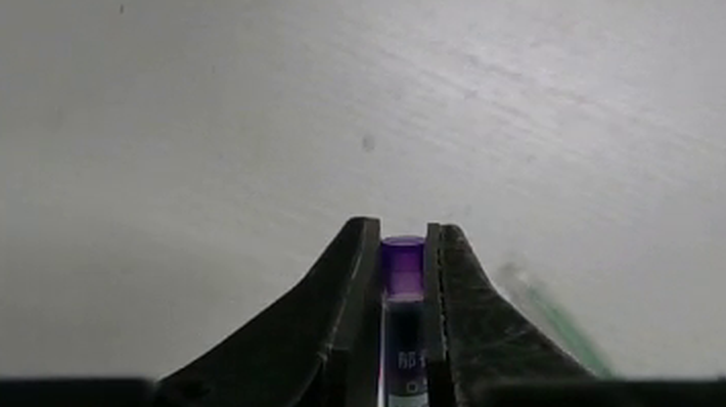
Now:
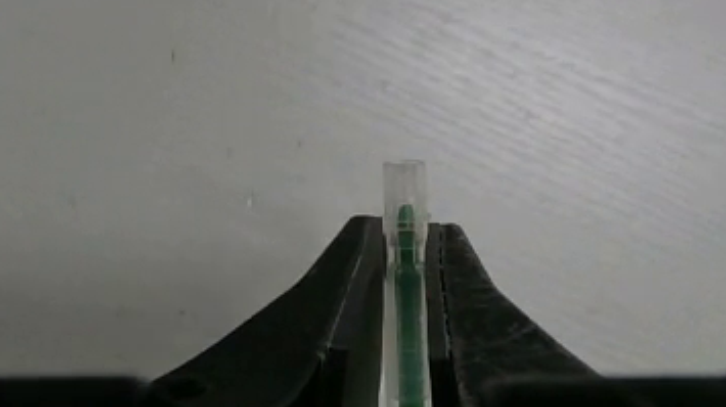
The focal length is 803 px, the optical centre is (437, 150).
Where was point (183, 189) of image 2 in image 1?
hidden
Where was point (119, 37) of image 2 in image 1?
[320, 125]
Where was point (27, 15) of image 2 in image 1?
[248, 111]
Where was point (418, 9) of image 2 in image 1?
[553, 89]
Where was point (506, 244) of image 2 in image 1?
[626, 279]
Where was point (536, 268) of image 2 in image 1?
[651, 298]
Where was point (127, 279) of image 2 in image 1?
hidden
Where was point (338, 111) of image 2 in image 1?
[494, 177]
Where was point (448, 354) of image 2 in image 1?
on the gripper
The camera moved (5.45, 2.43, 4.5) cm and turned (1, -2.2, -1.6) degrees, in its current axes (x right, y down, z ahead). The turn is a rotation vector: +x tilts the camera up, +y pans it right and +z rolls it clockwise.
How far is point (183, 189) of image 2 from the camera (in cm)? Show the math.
In image 1: hidden, so can't triangulate
Estimated depth ≈ 20.4 cm
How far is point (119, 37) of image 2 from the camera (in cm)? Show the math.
In image 1: (320, 125)
Lens distortion: small
Without the rotation = (320, 125) rotated by (-1, 2.2, 1.6) degrees = (352, 136)
Shift in x = 352 − 119 = 233 px
Pixels from centre = 352 − 437 = -85 px
Depth = (focal length × move right − pixels from centre × move ahead) ÷ shift = (803 × 5.45 − (-85) × 4.5) ÷ 233 = (4376.35 − (-382.5)) ÷ 233 = 4758.85 ÷ 233 = 20.4 cm
